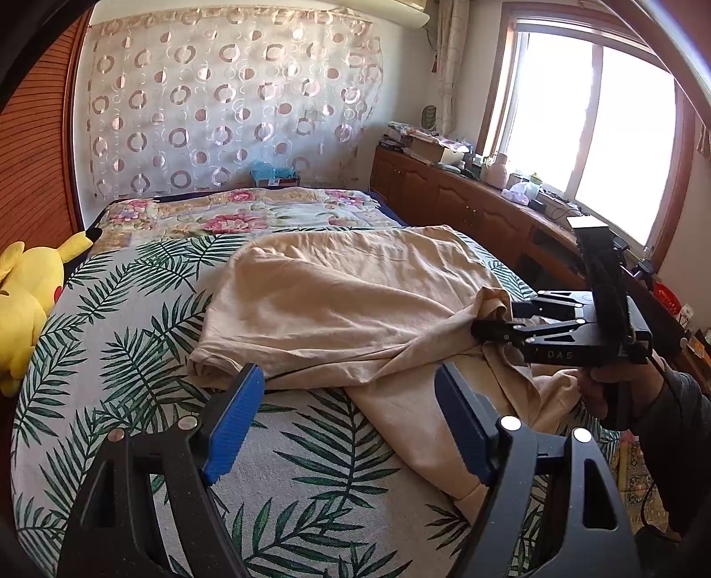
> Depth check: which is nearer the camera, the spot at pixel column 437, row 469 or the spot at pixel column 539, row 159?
the spot at pixel column 437, row 469
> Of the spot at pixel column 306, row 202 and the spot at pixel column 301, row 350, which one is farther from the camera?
the spot at pixel column 306, row 202
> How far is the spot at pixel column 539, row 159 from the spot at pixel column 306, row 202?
1.49 m
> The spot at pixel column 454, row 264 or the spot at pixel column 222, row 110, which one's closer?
the spot at pixel column 454, row 264
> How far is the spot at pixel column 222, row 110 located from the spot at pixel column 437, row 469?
2.04 m
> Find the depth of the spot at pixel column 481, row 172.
1.52 m
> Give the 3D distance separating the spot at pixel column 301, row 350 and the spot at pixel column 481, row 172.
1.83 m
